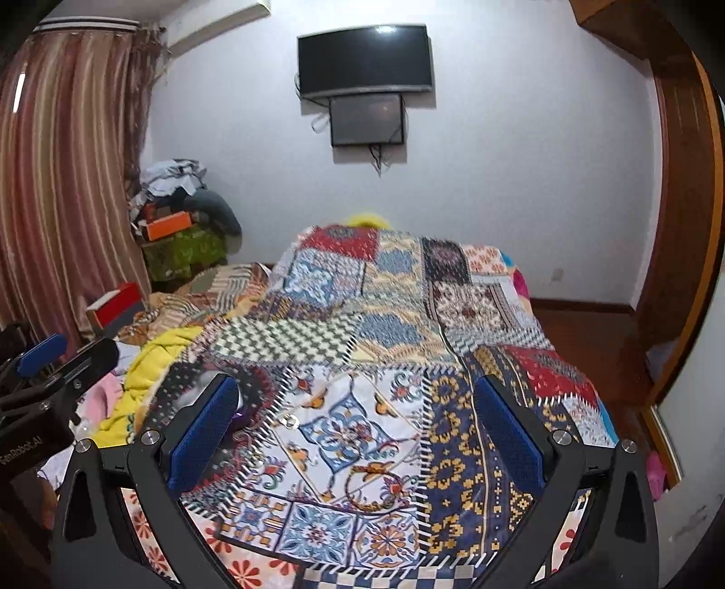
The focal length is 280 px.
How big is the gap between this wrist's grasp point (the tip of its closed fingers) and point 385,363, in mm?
280

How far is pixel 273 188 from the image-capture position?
160.6 cm

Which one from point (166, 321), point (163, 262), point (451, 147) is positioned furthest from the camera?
point (163, 262)

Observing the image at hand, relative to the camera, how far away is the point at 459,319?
0.641 metres

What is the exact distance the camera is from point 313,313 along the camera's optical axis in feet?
2.226

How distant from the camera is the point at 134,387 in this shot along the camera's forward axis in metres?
0.447

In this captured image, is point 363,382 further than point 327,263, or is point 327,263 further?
point 327,263

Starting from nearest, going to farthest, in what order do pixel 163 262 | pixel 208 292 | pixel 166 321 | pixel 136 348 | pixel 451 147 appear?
pixel 136 348 → pixel 166 321 → pixel 208 292 → pixel 451 147 → pixel 163 262

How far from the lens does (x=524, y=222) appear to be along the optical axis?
54.57 inches

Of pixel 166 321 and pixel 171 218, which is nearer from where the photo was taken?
pixel 166 321

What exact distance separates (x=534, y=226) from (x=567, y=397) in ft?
4.872

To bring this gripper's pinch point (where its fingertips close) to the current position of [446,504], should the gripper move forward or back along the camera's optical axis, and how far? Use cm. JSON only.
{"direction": "forward", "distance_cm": 6.3}

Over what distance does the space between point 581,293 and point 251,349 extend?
81.14 inches

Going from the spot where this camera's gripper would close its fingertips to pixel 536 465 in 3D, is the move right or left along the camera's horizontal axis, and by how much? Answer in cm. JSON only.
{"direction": "right", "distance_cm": 5.1}

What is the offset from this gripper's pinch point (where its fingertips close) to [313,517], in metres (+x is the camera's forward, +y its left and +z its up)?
(0.082, 0.040, -0.177)

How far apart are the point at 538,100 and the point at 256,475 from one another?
1914 mm

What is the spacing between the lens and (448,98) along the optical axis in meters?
1.153

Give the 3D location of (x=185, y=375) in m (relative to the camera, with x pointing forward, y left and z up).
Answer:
(0.396, 0.281, -0.127)

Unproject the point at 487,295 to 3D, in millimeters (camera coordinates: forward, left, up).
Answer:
(712, -372, 14)

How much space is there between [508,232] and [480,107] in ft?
2.464

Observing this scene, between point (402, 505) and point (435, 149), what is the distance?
1.551m

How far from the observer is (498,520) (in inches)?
6.03

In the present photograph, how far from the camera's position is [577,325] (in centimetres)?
140.9

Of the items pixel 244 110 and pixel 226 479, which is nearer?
pixel 226 479

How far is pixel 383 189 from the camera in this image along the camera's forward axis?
4.898 ft

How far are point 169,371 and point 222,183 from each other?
1.623 meters

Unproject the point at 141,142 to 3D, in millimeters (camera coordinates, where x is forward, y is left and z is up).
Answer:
(1435, 1639, 1219)
